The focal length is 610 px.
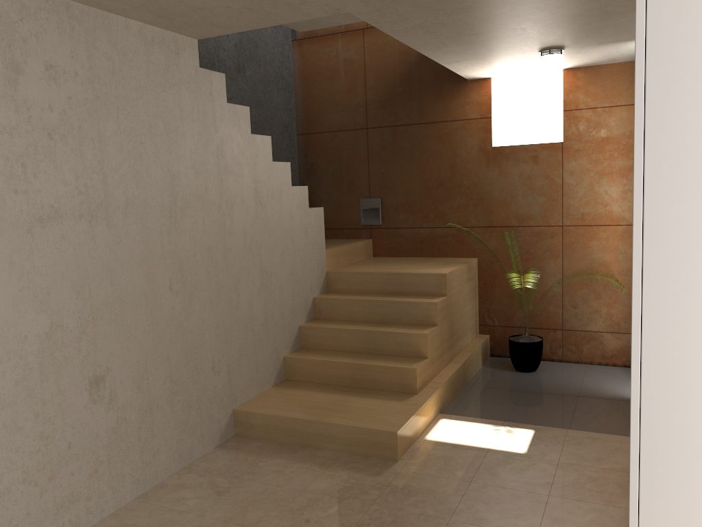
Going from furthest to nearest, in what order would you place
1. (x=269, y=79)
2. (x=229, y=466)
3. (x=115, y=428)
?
(x=269, y=79), (x=229, y=466), (x=115, y=428)

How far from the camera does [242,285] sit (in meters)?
4.07

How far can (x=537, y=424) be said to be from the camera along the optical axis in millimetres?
4048

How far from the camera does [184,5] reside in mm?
2969

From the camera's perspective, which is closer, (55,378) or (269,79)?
(55,378)

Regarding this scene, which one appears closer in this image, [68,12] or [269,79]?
[68,12]

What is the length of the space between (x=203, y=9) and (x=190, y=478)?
251 cm

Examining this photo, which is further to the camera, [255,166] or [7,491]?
[255,166]

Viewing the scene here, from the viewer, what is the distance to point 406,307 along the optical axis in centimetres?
462

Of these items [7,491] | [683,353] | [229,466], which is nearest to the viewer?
[683,353]

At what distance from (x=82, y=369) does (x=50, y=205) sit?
0.79 metres

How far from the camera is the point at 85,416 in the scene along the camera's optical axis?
2921 millimetres

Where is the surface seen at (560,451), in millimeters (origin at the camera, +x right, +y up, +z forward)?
(1225, -1101, 3557)

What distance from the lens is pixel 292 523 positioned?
2.92 meters

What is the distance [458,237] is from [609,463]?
2679mm

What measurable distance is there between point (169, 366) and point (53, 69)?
5.41 feet

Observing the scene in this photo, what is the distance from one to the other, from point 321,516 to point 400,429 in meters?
0.77

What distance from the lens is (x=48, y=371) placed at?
2.74 m

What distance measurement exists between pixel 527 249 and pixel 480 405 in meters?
1.64

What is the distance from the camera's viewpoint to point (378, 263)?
5494 mm

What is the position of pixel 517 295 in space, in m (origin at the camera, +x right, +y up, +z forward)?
(1.51, -0.29, 5.49)

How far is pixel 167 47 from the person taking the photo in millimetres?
3397

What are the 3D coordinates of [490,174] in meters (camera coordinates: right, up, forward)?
(1.25, 0.80, 5.46)
